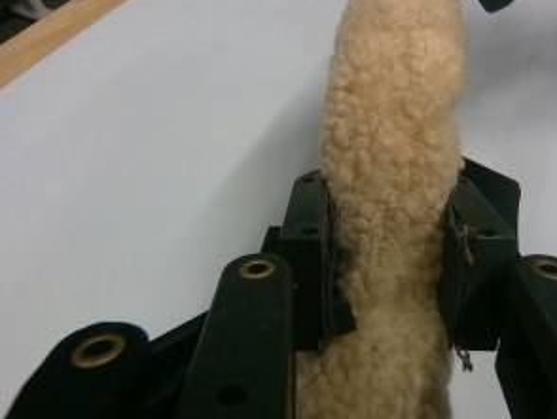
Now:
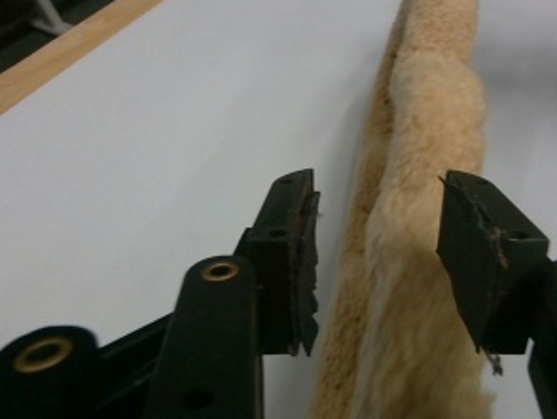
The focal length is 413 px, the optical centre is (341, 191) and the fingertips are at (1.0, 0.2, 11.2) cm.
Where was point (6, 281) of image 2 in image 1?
[1, 282]
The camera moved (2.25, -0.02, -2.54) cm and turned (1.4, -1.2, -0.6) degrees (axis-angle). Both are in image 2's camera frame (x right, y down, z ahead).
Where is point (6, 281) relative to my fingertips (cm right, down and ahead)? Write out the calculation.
In image 1: (1, 282)
Lens distortion: small
With the camera's turn undone = (1, 282) rotated by (-1.4, 1.2, 0.6) degrees = (12, 288)
Disparity in y = 288 - 281 = 7 px, too small to triangulate
Depth by eye ≈ 24.9 cm
Right of the camera ≈ -20.4 cm
Down from the camera ≈ 5.5 cm
Offset = (right, down, depth) - fingertips = (-20.4, 5.5, 24.9) - (1.0, 0.2, 11.2) = (-21.4, 5.3, 13.7) cm
Between the fingers? no
